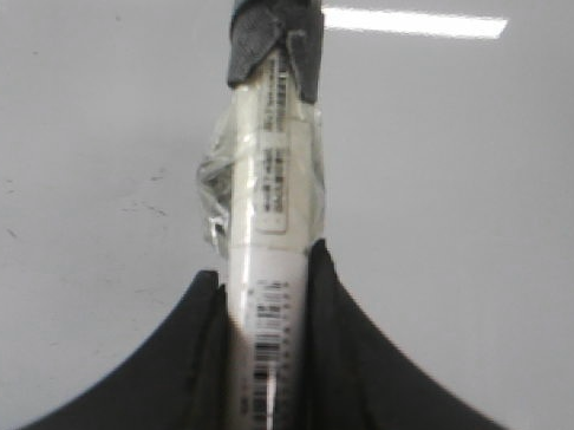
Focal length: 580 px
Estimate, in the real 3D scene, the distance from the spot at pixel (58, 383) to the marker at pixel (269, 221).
0.179 meters
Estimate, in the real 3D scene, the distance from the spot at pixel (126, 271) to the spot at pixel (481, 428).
0.184 meters
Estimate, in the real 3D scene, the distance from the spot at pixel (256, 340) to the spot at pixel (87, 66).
0.147 meters
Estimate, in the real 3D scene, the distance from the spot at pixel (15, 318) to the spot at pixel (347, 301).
0.177 meters
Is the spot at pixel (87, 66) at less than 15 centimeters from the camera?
no
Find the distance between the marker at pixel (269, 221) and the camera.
0.107 meters
